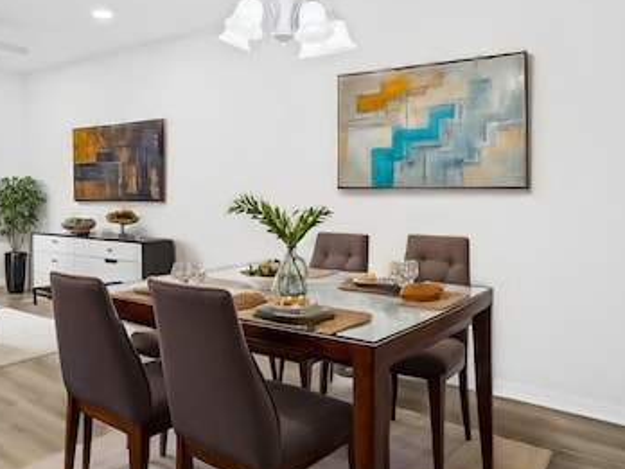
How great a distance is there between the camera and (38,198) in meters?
6.84

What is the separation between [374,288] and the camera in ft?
8.72

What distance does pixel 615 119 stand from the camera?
3.22 metres

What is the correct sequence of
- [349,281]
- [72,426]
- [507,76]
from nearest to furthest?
[72,426], [349,281], [507,76]

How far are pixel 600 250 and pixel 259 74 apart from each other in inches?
110

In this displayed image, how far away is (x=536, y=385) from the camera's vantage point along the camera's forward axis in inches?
141

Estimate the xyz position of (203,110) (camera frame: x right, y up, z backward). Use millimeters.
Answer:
(-975, 1114, -5157)

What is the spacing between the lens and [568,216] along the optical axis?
3404mm

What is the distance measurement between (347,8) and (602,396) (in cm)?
294

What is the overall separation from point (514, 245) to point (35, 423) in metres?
2.86

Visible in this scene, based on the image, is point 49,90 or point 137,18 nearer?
point 137,18

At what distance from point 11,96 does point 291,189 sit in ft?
14.6

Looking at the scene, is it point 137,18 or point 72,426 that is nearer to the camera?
point 72,426

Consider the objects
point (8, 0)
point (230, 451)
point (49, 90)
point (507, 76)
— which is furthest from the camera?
point (49, 90)

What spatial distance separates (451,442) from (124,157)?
14.0ft

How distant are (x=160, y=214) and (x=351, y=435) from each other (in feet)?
13.2

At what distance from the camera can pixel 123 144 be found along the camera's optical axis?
587 centimetres

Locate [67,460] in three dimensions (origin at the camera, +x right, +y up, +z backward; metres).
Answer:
(-0.95, -0.86, -2.31)

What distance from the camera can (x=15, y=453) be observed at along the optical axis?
9.18 ft

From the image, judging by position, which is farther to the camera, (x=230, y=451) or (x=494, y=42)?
(x=494, y=42)

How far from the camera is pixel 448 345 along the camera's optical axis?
2.75m

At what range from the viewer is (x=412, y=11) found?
3845mm

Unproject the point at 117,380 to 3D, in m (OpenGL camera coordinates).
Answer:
(-0.67, -0.49, -2.04)
